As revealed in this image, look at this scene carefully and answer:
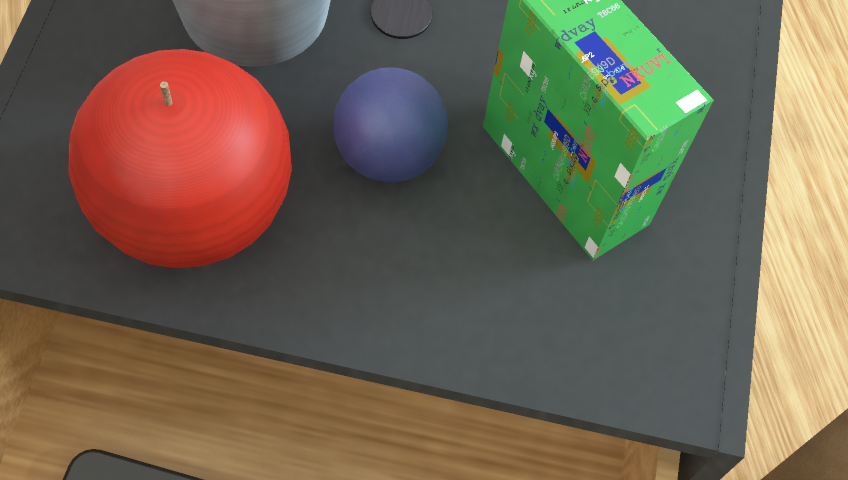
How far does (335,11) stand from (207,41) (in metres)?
0.06

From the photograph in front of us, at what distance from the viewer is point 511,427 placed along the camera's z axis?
500mm

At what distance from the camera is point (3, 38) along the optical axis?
2.337ft

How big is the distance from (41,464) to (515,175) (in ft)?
0.76

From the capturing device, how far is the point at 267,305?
41.2cm

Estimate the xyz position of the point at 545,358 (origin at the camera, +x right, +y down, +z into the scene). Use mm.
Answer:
(44, 42, 409)

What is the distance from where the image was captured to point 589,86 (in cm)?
36.5

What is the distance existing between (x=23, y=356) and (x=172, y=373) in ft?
0.20

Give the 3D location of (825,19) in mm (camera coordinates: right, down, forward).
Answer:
(268, -147, 761)

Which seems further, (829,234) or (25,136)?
(829,234)

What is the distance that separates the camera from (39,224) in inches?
16.55

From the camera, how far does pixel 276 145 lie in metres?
0.38

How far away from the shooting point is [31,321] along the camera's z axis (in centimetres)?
47.8

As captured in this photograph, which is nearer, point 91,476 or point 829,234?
point 91,476

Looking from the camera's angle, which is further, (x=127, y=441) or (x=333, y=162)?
(x=127, y=441)

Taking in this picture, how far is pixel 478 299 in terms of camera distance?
41.8 cm

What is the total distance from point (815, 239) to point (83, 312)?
0.45 metres
